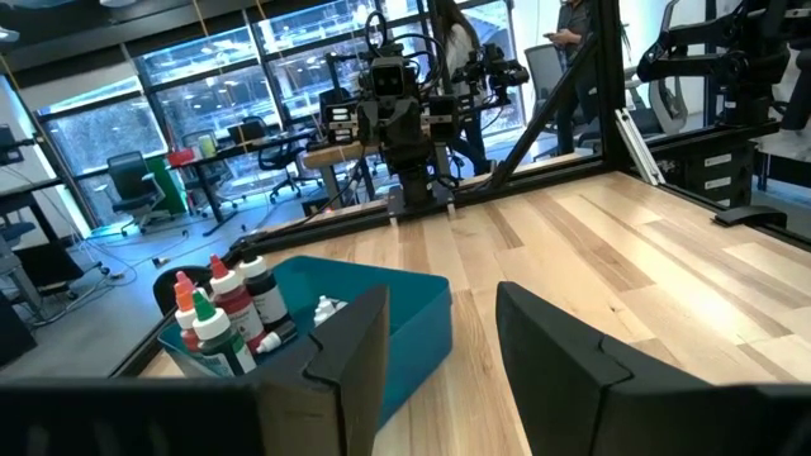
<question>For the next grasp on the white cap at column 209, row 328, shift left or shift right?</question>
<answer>left</answer>
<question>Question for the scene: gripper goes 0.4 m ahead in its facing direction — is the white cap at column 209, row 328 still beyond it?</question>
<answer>no</answer>
